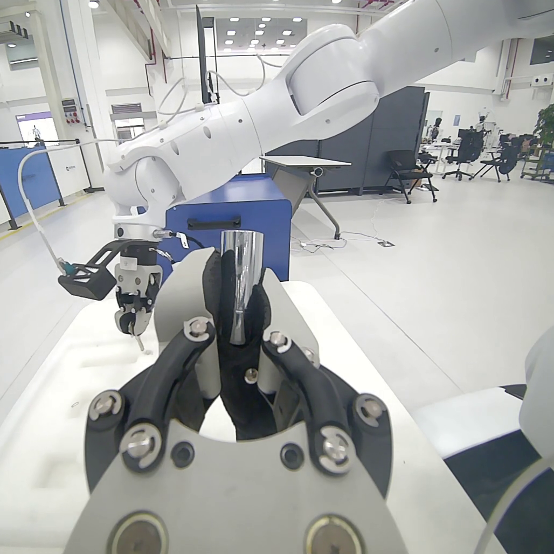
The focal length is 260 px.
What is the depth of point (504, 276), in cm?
186.3
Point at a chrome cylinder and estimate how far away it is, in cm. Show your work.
Pixel: (240, 246)
Opposite edges: (242, 230), (242, 344)
Span in the image = 344 − 230 = 114 px
Actual span ≈ 4.9 cm
Distance from the camera = focal length × actual span ÷ span in the image = 260 × 4.9 ÷ 114 = 11.2 cm
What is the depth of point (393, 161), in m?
3.95
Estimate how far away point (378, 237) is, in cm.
264.4
